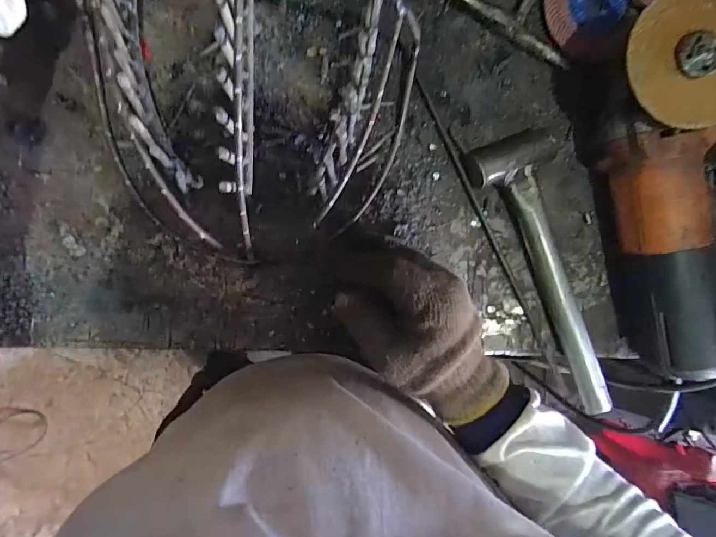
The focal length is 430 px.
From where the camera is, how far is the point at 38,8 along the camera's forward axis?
0.317 meters

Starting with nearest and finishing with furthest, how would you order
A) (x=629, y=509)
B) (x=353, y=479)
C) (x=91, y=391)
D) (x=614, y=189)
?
(x=353, y=479)
(x=629, y=509)
(x=614, y=189)
(x=91, y=391)

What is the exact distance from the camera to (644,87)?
0.294 m

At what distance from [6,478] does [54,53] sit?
4.299 feet

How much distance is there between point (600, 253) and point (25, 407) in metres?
1.439

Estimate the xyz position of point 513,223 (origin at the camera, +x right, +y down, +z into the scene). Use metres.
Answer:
(0.136, -0.040, 0.380)

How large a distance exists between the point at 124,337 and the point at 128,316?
16 millimetres

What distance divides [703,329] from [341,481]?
30.1cm

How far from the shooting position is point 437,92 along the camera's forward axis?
1.203ft

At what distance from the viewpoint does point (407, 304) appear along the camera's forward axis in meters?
0.290

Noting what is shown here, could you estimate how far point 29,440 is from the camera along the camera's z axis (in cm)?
117.7

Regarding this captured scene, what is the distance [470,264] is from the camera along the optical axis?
1.243 feet

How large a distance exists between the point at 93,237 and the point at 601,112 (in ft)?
1.350

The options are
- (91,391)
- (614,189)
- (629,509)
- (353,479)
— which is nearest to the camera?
(353,479)

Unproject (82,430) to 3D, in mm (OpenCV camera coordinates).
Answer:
(-784, 459, 1209)

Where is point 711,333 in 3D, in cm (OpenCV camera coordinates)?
(27.3, 5.0, 33.6)

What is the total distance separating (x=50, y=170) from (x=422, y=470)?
1.109 feet

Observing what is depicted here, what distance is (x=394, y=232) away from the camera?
0.368 m

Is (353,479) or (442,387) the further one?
(442,387)

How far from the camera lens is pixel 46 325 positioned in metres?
0.325

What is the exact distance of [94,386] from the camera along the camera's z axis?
118.7cm

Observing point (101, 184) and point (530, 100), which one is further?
point (530, 100)

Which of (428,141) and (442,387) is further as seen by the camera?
(428,141)
